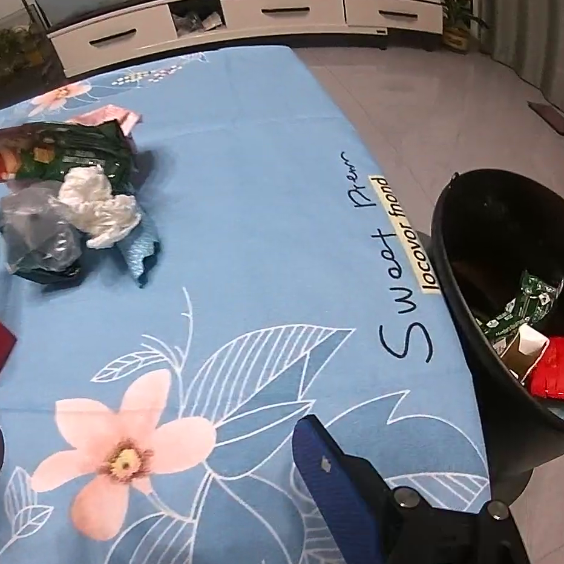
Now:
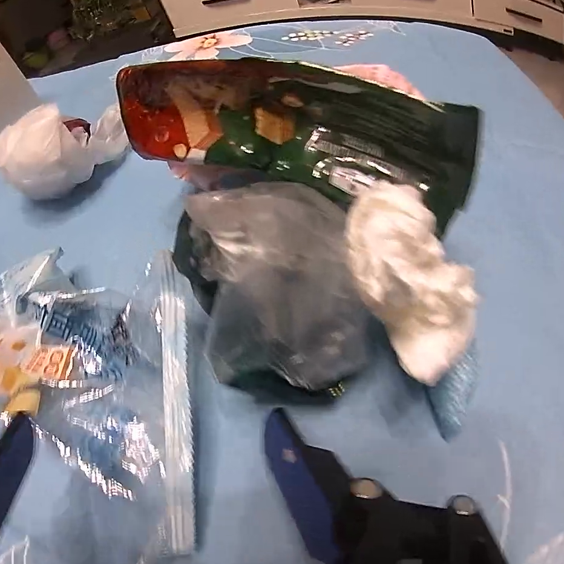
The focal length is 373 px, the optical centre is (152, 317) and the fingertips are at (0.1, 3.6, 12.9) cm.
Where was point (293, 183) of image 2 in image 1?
[49, 180]
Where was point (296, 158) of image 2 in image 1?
[55, 168]
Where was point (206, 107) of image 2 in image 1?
[13, 151]
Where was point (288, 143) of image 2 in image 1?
[51, 161]
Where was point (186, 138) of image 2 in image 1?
[6, 168]
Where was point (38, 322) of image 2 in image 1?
out of view
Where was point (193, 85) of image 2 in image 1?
[4, 141]
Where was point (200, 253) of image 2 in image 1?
[0, 218]
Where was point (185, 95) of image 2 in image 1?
[2, 147]
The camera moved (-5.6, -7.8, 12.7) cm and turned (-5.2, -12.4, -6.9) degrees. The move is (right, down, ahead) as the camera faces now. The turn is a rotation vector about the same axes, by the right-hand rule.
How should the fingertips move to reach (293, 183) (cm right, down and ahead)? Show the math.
In image 1: (49, 180)
Lens distortion: too large to triangulate
Estimated depth ≈ 11.5 cm
Right of the camera ≈ 4.8 cm
Down from the camera ≈ -4.6 cm
Offset = (right, down, depth) - fingertips = (4.8, -4.6, 11.5) - (0.1, 3.6, 12.9) = (4.7, -8.2, -1.4) cm
Would the fingertips close on that exact spot? no
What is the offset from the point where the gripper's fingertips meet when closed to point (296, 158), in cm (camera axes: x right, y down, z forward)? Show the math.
In image 1: (55, 168)
Lens distortion: too large to triangulate
Estimated depth ≈ 12.1 cm
Right of the camera ≈ 5.3 cm
Down from the camera ≈ -5.9 cm
Offset = (right, down, depth) - fingertips = (5.3, -5.9, 12.1) - (0.1, 3.6, 12.9) = (5.2, -9.5, -0.8) cm
Would the fingertips close on that exact spot? no
